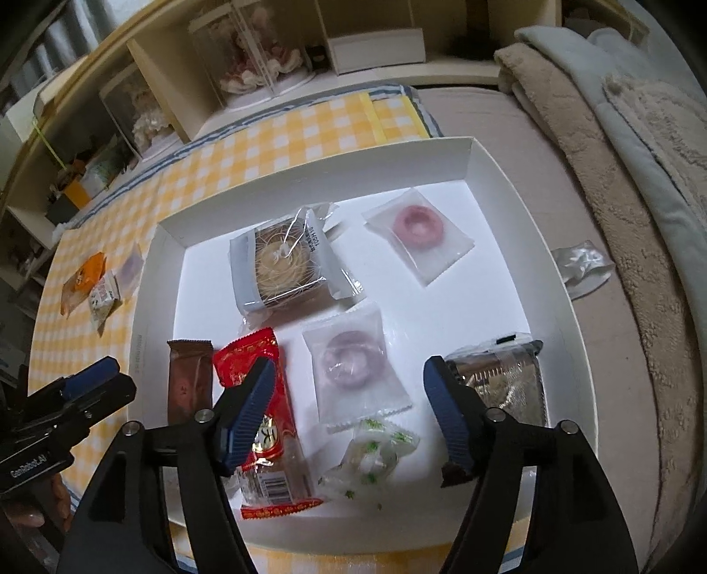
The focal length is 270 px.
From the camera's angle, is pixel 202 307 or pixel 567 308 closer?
pixel 567 308

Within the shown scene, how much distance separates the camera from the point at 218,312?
8.44 inches

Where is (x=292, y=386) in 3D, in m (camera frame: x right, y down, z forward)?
(-0.039, 0.067, 0.178)

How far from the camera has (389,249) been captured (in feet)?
0.684

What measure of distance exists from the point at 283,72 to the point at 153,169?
281 millimetres

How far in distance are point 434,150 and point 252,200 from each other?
165 mm

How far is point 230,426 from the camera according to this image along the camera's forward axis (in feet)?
0.223

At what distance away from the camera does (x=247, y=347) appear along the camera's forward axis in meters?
0.174

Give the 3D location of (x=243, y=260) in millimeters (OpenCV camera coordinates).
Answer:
(-77, -22, 190)

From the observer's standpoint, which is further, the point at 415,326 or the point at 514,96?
the point at 514,96

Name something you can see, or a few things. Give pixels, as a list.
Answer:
- clear-wrapped purple ring pastry [351,367]

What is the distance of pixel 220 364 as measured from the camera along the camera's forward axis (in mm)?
171

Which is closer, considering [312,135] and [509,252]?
[509,252]

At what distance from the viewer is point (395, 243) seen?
209 mm

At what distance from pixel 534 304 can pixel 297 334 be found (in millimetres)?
170

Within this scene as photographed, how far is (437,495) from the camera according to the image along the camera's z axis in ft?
0.429

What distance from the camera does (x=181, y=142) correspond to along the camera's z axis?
378 millimetres

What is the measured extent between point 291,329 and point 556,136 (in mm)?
368
